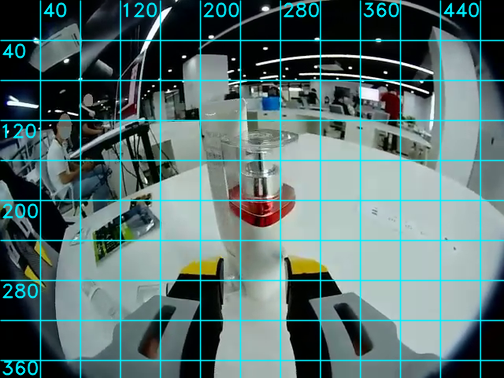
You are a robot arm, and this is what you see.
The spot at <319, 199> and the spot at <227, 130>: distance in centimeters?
Roughly 25.7 cm
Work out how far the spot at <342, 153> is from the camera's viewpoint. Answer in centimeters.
Roughly 55.8 cm
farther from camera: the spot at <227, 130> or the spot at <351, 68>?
The spot at <351, 68>
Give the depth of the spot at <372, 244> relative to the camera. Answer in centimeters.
Roughly 19.4 cm
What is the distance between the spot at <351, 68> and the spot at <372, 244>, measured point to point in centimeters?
Roughly 603.7 cm
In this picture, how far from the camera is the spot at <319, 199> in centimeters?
Roughly 31.2 cm
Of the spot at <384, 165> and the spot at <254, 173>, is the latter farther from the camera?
No
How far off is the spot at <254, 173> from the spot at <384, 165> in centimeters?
Roughly 59.2 cm
